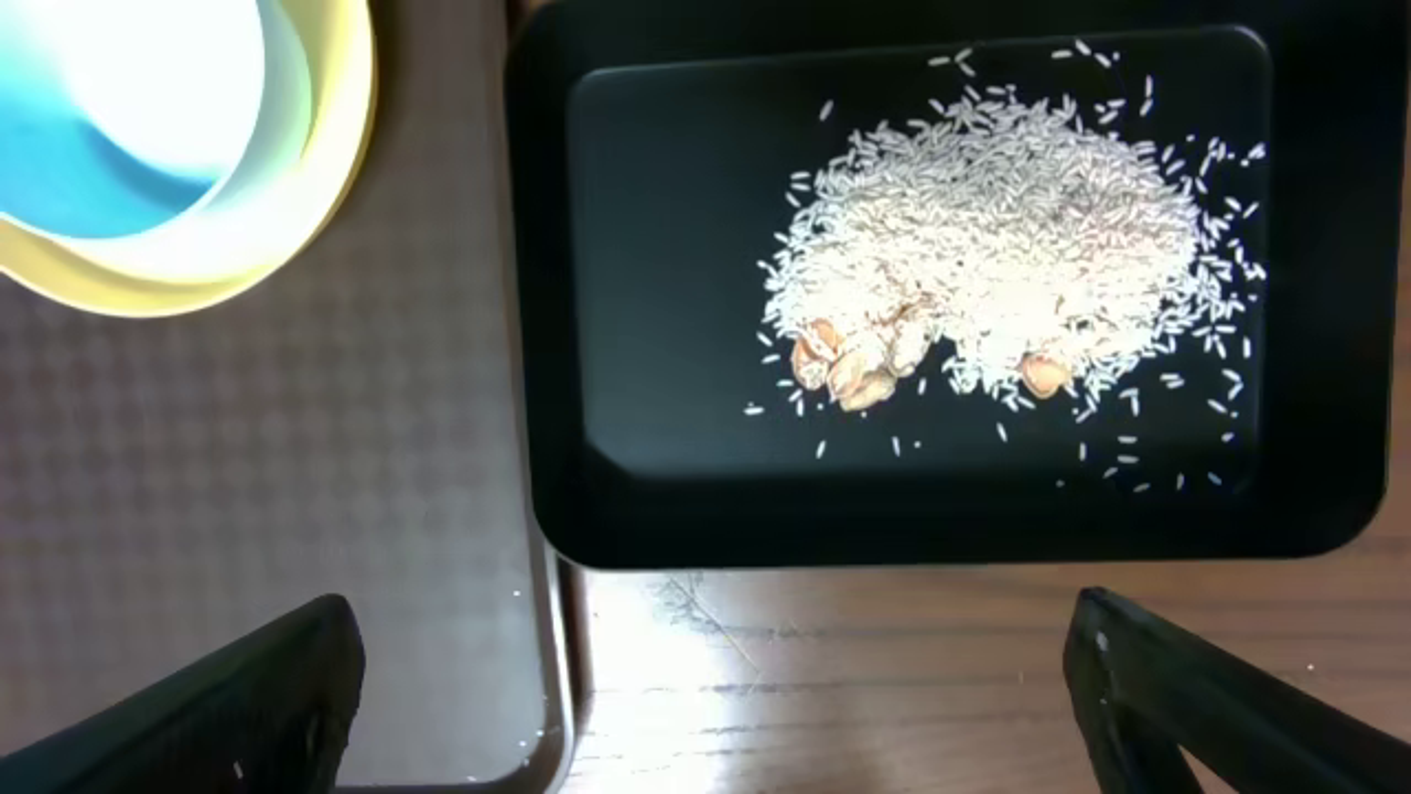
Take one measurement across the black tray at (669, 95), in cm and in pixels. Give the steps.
True size ≈ 28.5 cm
Edge pixels: (521, 283), (1394, 283)
Size in pixels = 1394 − 521 = 873 px
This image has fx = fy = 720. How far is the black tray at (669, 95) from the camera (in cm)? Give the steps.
Distance from the camera = focal length × true size ÷ size in pixels = 720 × 28.5 ÷ 873 = 23.5 cm
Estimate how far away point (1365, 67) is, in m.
0.222
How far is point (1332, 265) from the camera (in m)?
0.236
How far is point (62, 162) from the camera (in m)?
0.262
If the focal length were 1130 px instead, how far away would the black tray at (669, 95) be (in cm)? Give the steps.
Distance from the camera = focal length × true size ÷ size in pixels = 1130 × 28.5 ÷ 873 = 36.9 cm
